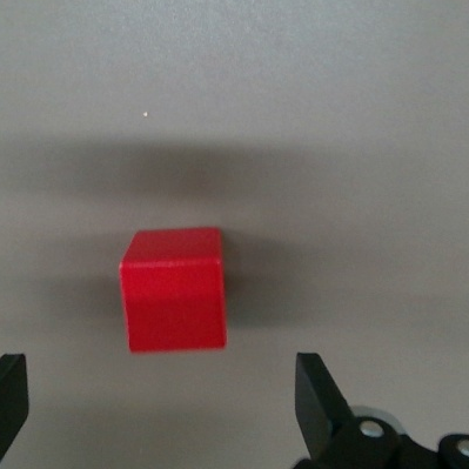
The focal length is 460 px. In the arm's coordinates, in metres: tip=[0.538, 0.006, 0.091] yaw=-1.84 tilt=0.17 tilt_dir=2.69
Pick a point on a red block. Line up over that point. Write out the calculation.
Red block: pixel (169, 268)
Where the gripper would land: (172, 290)
Offset right in the picture ≈ -0.001 m
Offset up in the picture ≈ 0.011 m
Picture right, in the arm's axes = (cos(yaw), sin(yaw)) = (cos(-1.84), sin(-1.84)) = (-0.266, -0.964)
Picture up, in the arm's axes = (-sin(yaw), cos(yaw)) = (0.964, -0.266)
Move = offset right · picture right + offset up · picture up = -0.001 · (-0.266, -0.964) + 0.011 · (0.964, -0.266) = (0.011, -0.002) m
Target = tip + move = (0.538, 0.006) + (0.011, -0.002) = (0.549, 0.004) m
Distance to move = √(0.011² + (-0.002)²) = 0.011 m
Lined up already (within 0.02 m)? 0.011 < 0.02, so yes
